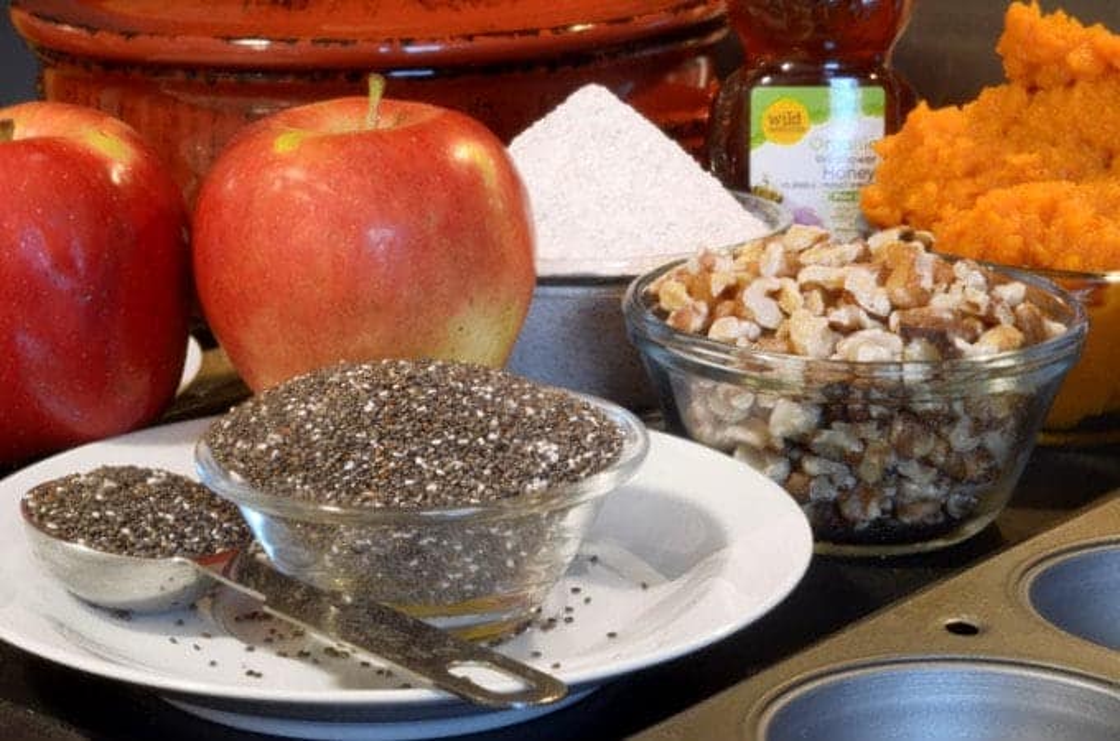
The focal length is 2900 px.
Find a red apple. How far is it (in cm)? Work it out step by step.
Position in the image: (361, 241)
Opposite edges: (193, 247), (529, 228)
Size in the image = sqrt((529 - 193)**2 + (247 - 228)**2) = 337 px
Actual size ~ 7.9 cm
Depth = focal length * actual size / size in the image = 2900 * 7.9 / 337 = 68.0 cm
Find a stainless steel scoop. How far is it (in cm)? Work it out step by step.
Position in the image: (297, 611)
Opposite edges: (30, 537), (564, 690)
Size in the image = sqrt((564 - 30)**2 + (690 - 537)**2) = 555 px
Actual size ~ 11.0 cm
Depth = focal length * actual size / size in the image = 2900 * 11.0 / 555 = 57.5 cm
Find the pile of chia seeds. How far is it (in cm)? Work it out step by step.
Position in the image: (412, 437)
Opposite edges: (208, 437), (620, 433)
Size in the image = sqrt((620 - 208)**2 + (437 - 433)**2) = 412 px
Actual size ~ 8.5 cm
Depth = focal length * actual size / size in the image = 2900 * 8.5 / 412 = 59.8 cm
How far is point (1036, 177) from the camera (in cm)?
70.8
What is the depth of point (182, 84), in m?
0.795
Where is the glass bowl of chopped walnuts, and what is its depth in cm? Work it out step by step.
Position in the image: (862, 377)
Opposite edges: (628, 321), (1043, 417)
Size in the image = sqrt((1043 - 628)**2 + (417 - 321)**2) = 426 px
Actual size ~ 9.5 cm
Depth = focal length * actual size / size in the image = 2900 * 9.5 / 426 = 64.7 cm
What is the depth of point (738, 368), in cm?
63.9
